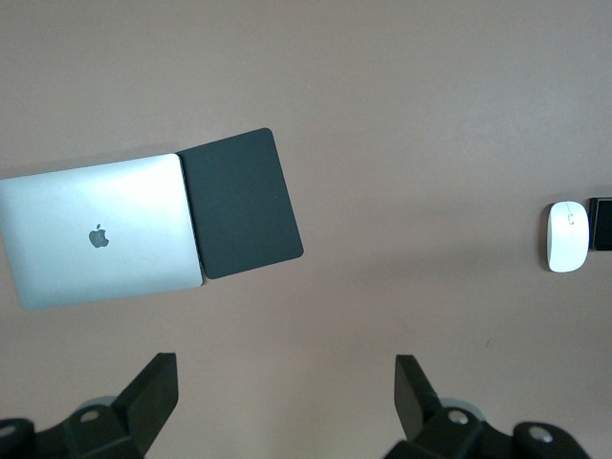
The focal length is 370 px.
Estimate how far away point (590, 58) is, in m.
0.553
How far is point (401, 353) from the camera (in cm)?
61.4
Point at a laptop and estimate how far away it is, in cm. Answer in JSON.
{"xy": [94, 233], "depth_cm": 58.1}
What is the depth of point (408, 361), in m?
0.145
